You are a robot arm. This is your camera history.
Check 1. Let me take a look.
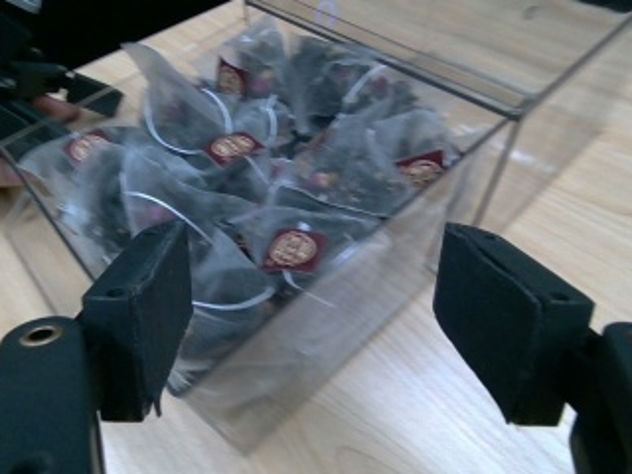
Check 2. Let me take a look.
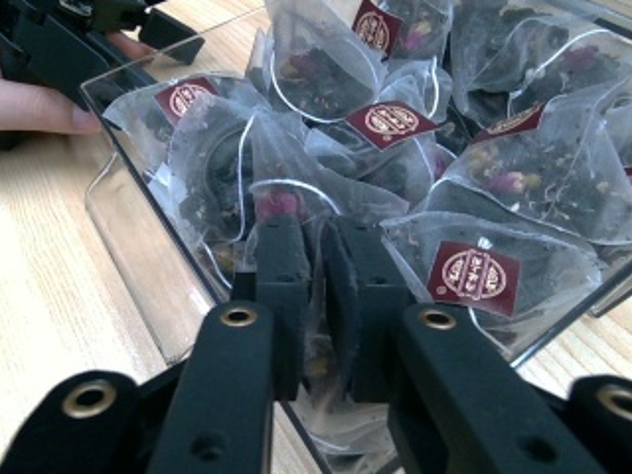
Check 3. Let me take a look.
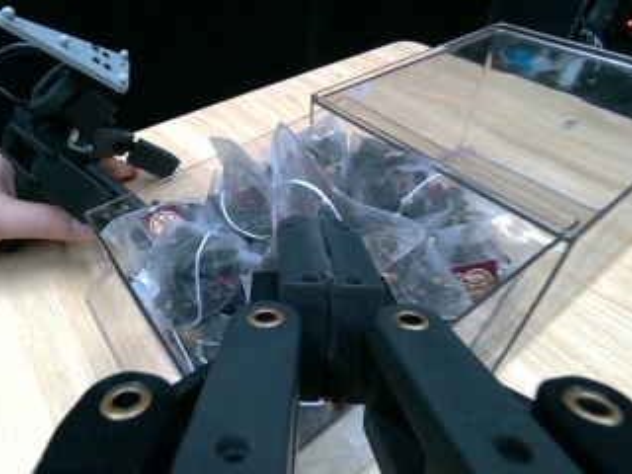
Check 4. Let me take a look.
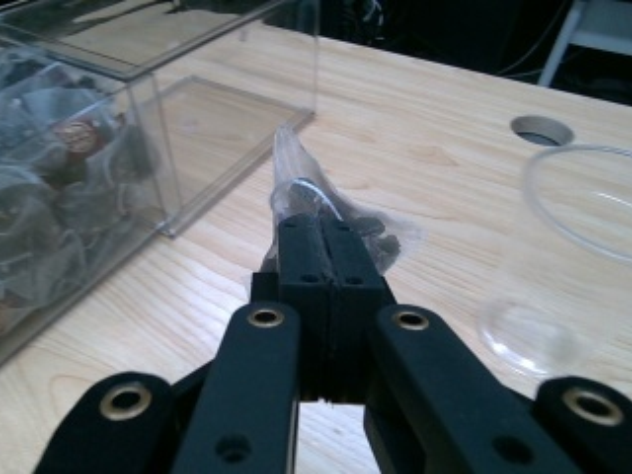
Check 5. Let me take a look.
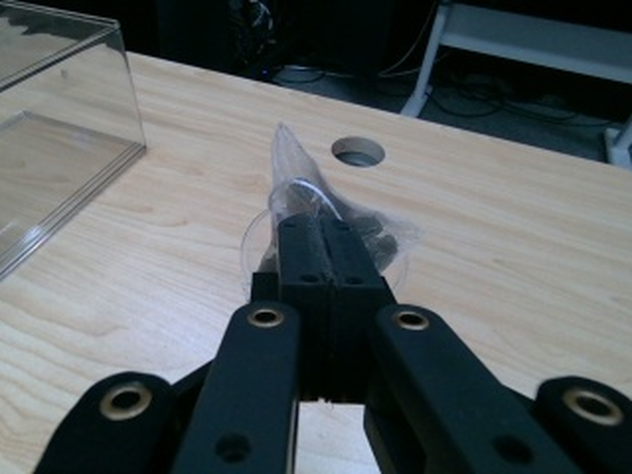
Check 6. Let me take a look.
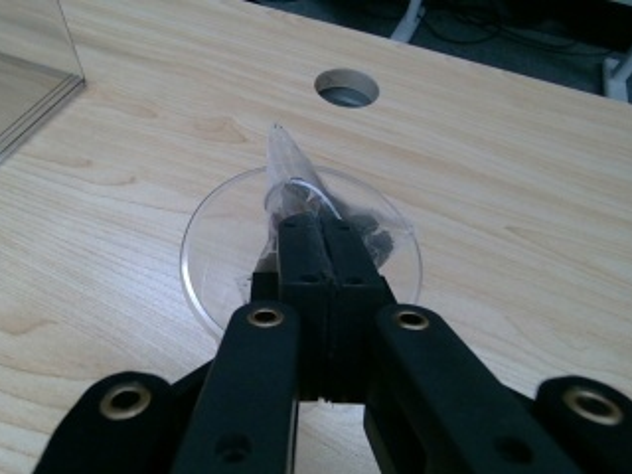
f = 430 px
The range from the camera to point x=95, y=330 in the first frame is 6.6 cm.
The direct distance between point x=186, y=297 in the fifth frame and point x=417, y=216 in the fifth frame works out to 18.7 cm.
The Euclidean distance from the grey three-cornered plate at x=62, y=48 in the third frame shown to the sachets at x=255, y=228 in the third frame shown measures 15.6 cm.
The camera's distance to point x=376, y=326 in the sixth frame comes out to 7.5 cm.
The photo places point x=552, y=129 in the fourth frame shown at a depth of 39.8 cm.
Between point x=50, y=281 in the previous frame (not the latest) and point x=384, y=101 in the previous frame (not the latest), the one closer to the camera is point x=50, y=281 in the previous frame (not the latest).
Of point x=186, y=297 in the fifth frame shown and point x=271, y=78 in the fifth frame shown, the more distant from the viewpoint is point x=271, y=78 in the fifth frame shown.
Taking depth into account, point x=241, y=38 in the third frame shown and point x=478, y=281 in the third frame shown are 116.5 cm apart.
